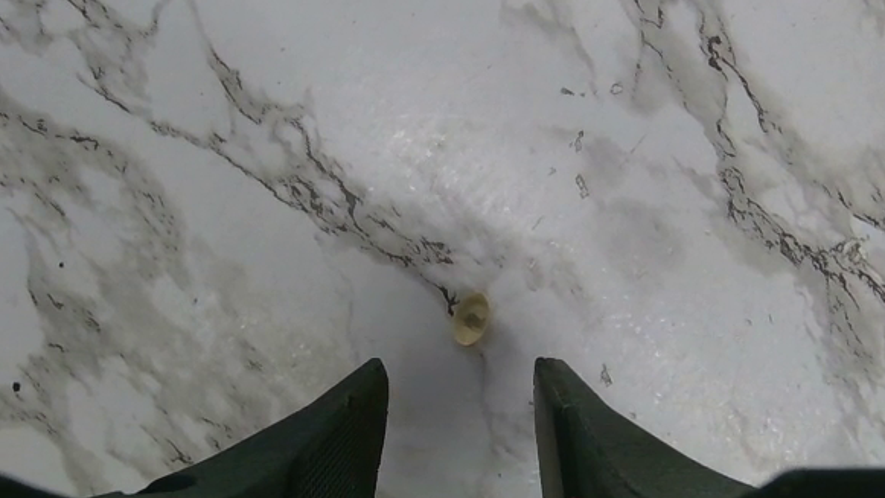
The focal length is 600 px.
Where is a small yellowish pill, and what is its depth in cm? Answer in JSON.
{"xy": [472, 316], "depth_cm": 16.4}
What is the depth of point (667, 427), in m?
0.17
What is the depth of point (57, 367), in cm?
15.7
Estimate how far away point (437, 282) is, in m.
0.16
